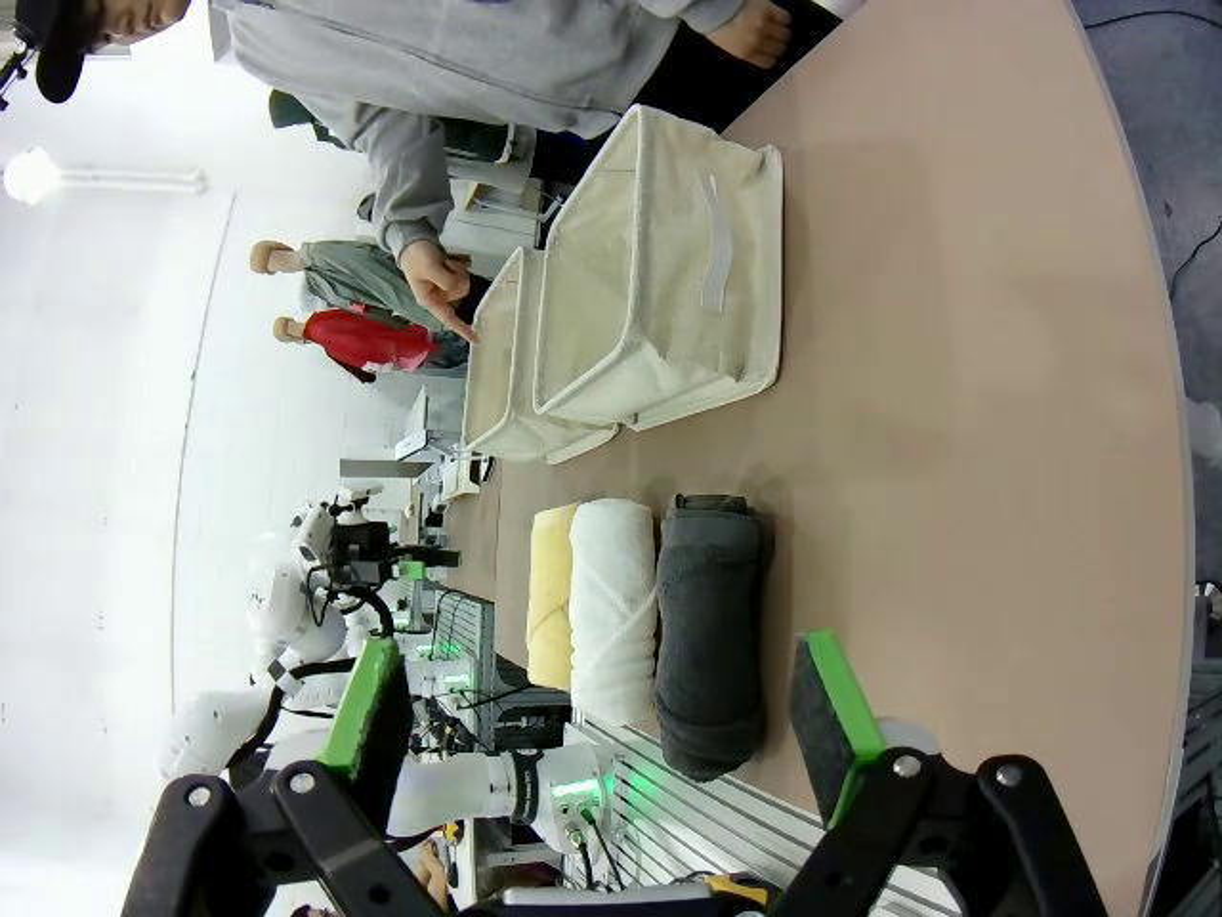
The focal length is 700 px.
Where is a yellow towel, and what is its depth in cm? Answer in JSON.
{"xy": [548, 648], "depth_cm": 80.4}
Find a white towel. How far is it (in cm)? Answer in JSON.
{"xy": [613, 597], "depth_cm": 64.1}
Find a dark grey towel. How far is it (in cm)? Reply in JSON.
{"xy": [715, 543], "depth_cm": 48.5}
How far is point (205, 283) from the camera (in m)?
4.991
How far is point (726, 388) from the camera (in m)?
0.548
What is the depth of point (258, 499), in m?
5.015
